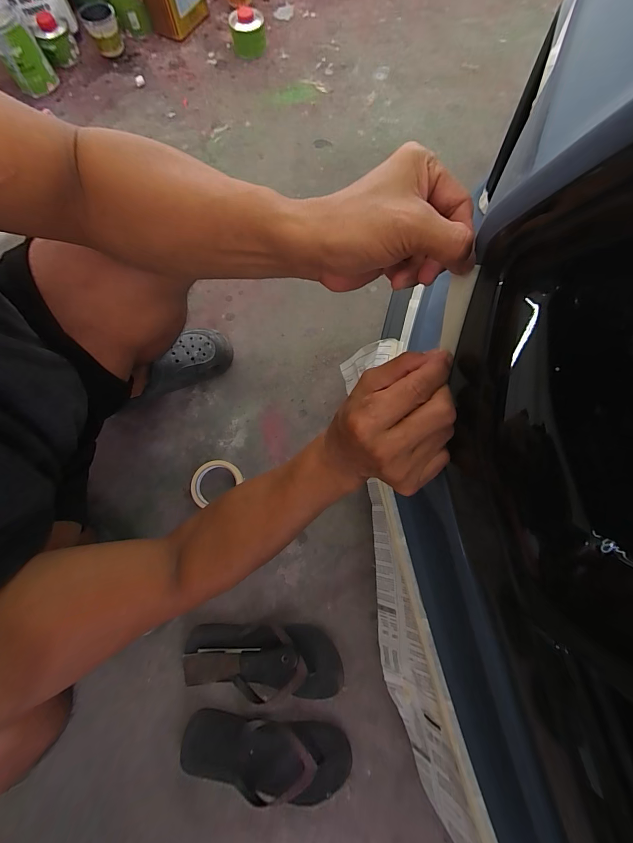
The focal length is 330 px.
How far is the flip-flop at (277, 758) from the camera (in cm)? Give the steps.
Edge pixels: (181, 751), (351, 771)
True span ≈ 28.2 cm
Span in the image = √((351 - 181)² + (771 - 751)²) = 171 px
Depth = focal length × true span / span in the image = 330 × 28.2 / 171 = 54.4 cm
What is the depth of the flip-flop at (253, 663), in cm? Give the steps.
Edge pixels: (182, 661), (342, 661)
True span ≈ 27.7 cm
Span in the image = 342 - 182 = 160 px
Depth = focal length × true span / span in the image = 330 × 27.7 / 160 = 57.1 cm
